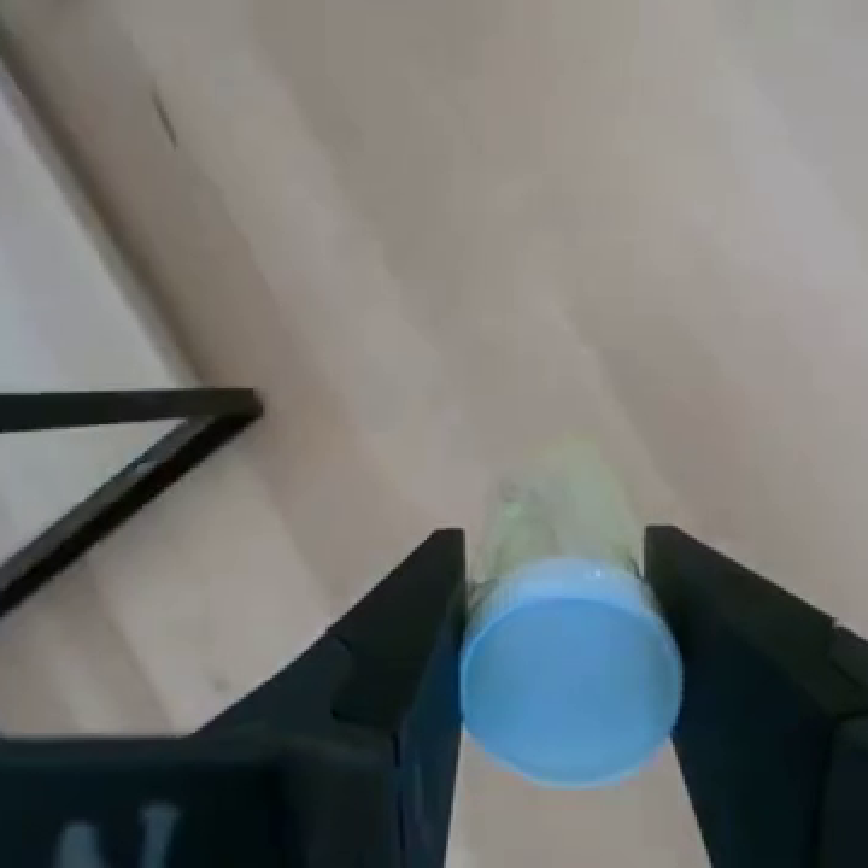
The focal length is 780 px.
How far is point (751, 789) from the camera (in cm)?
7.3
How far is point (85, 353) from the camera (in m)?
0.281
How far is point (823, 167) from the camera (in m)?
0.255
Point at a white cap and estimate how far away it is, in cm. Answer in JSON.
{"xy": [572, 664], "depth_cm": 8.2}
